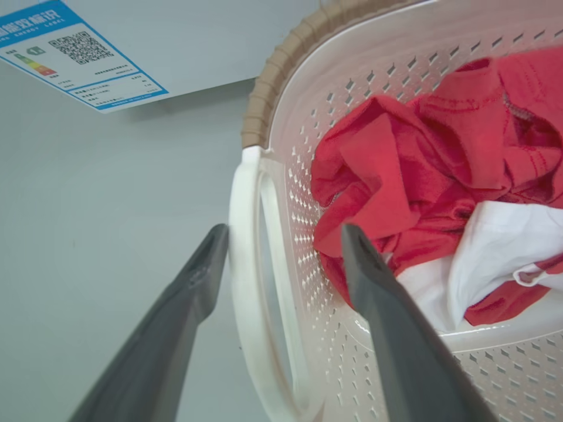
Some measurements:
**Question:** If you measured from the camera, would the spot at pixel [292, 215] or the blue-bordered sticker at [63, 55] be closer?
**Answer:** The spot at pixel [292, 215]

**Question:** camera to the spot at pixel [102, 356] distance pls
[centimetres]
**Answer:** 28.0 cm

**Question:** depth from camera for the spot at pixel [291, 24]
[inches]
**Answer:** 7.5 in

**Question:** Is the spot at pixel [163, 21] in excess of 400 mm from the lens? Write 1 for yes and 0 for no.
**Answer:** 0

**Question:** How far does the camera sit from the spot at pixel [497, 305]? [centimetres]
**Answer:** 20.1 cm

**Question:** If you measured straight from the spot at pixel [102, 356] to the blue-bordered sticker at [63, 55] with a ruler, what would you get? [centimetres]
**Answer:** 27.1 cm

